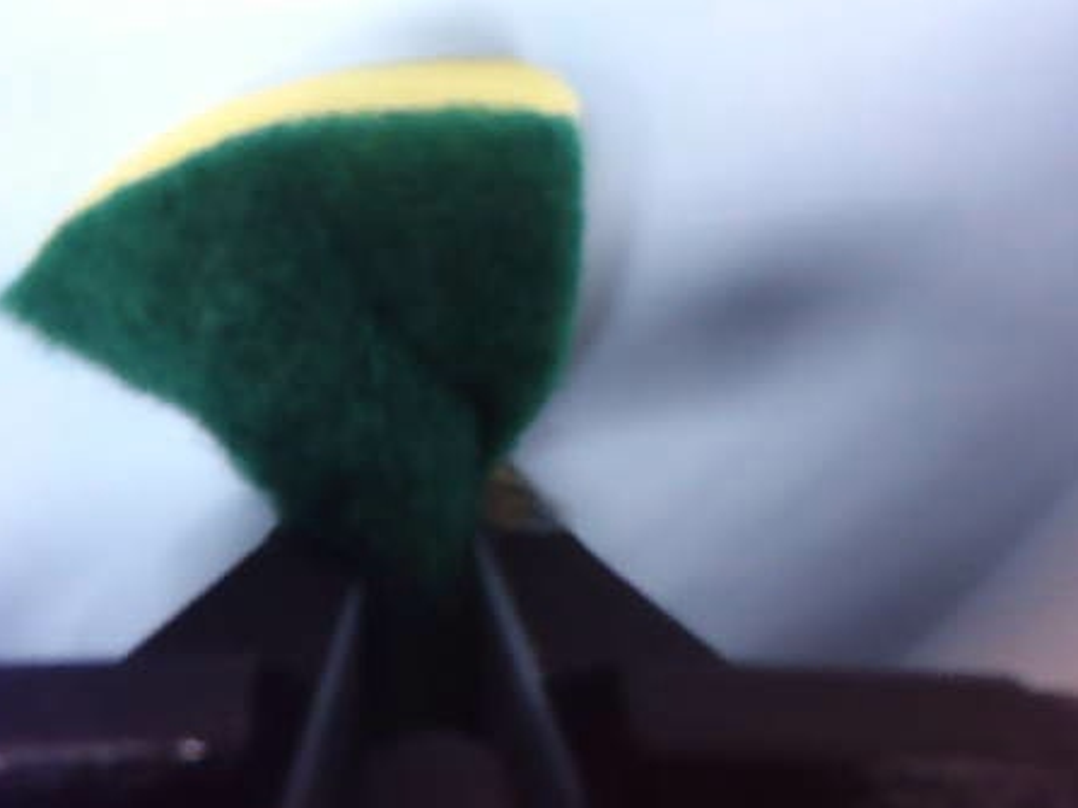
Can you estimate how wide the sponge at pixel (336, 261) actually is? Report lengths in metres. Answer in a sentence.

The span of the sponge at pixel (336, 261) from edge to edge is 0.054 m.

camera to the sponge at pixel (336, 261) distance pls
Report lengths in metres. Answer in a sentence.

Relative to the camera, the sponge at pixel (336, 261) sits at a depth of 0.118 m.

